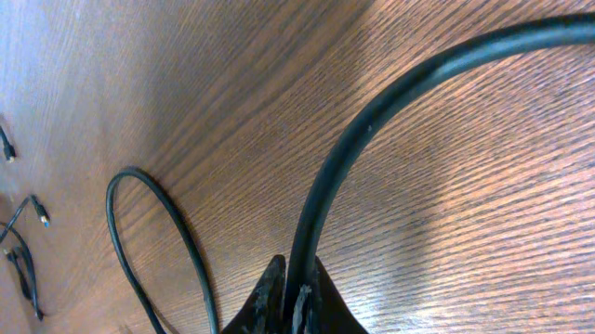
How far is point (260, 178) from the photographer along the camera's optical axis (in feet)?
0.495

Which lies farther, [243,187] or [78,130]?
[78,130]

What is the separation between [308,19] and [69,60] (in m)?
0.260

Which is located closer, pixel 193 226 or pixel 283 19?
pixel 283 19

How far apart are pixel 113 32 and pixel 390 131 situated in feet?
0.683

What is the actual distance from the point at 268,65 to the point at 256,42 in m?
0.013

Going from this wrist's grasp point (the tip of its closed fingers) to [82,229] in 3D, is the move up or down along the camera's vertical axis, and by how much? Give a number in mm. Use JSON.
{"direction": "down", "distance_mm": 39}

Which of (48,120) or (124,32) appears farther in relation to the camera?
(48,120)

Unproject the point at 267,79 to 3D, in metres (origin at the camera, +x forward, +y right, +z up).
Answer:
(0.136, -0.013, 0.039)

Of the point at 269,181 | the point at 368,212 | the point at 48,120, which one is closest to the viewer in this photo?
the point at 368,212

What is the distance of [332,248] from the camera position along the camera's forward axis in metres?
0.133

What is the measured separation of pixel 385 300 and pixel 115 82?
9.06 inches

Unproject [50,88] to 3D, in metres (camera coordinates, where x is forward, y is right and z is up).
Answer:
(0.313, -0.256, 0.081)

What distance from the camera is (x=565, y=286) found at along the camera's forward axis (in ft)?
0.280

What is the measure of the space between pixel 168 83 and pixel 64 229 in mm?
334

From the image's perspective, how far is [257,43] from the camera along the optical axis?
135 mm

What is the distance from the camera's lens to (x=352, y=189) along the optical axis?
12.1cm

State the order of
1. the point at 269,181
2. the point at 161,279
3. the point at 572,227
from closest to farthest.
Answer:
1. the point at 572,227
2. the point at 269,181
3. the point at 161,279

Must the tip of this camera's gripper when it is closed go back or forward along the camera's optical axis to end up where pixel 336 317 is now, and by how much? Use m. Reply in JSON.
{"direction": "back", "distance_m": 0.036}

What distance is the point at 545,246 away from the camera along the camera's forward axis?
0.086m

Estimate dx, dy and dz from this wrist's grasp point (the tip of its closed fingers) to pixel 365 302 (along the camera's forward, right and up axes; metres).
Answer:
(0.033, 0.030, -0.024)

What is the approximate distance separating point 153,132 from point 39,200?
379mm

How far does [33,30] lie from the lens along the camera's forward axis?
0.308 meters

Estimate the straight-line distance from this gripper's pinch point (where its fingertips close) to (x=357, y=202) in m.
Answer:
0.041

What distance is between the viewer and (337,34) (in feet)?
0.367

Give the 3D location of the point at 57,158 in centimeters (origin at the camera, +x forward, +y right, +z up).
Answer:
(34.9, -27.8, 0.9)

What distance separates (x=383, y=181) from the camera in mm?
112
